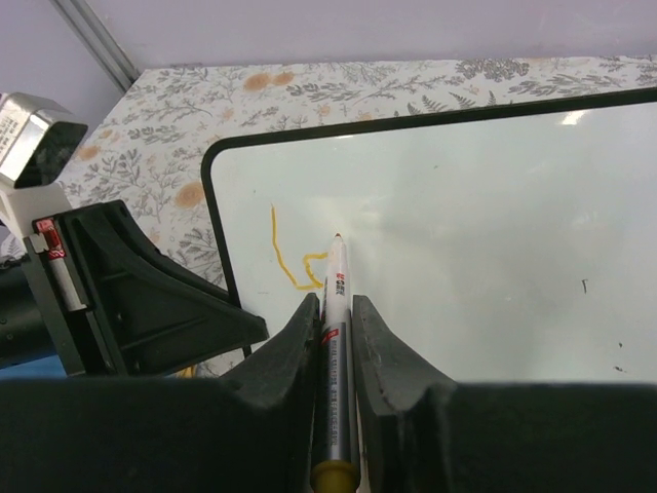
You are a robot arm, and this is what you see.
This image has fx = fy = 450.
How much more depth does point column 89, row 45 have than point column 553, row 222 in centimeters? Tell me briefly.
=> Depth difference is 50.7 cm.
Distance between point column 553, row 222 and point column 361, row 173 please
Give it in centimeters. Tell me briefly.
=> Close to 8.7 cm.
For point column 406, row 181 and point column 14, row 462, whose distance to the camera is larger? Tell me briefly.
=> Looks like point column 406, row 181.
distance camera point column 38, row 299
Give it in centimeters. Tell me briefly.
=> Point column 38, row 299 sits about 22.3 cm away.
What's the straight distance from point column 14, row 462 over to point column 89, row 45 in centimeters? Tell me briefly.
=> 81.4 cm
